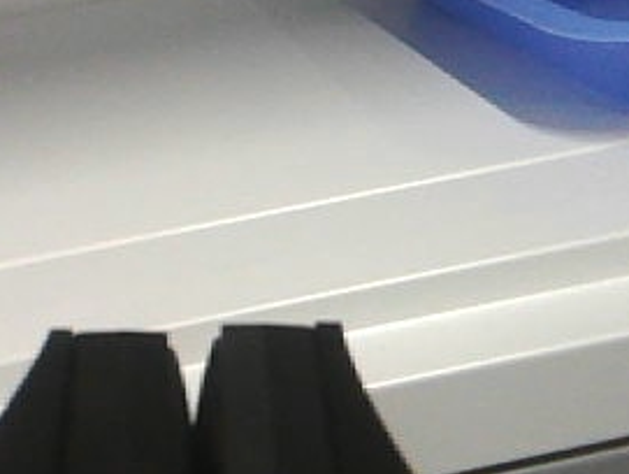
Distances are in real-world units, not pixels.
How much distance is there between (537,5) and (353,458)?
0.277m

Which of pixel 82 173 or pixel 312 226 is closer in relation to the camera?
pixel 312 226

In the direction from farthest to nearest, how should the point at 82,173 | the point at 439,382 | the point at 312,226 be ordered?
the point at 82,173 > the point at 312,226 > the point at 439,382

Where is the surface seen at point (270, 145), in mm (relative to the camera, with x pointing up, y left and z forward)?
(29, 14, 363)

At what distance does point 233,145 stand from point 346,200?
0.222 feet

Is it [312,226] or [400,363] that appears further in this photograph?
[312,226]

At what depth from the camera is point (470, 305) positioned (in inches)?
10.45

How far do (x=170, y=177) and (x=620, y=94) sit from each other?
133mm

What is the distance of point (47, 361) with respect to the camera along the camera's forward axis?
106 mm

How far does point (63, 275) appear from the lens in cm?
29.1

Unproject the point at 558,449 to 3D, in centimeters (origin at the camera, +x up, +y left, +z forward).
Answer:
(-4.4, -5.0, 25.5)

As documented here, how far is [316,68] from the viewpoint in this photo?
17.15 inches

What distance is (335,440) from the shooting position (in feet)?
0.314

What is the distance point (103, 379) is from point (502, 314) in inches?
6.65

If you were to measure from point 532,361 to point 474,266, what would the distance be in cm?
3.0

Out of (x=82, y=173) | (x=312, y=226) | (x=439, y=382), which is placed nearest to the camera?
(x=439, y=382)

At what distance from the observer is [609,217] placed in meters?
0.284

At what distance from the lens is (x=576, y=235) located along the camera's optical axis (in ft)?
0.906

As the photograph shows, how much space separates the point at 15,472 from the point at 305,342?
3.2 cm

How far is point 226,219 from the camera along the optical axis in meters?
0.313

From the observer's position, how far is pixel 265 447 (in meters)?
0.093

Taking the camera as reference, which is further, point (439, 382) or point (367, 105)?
point (367, 105)

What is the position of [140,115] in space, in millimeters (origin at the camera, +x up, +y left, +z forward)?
(44, 63, 414)
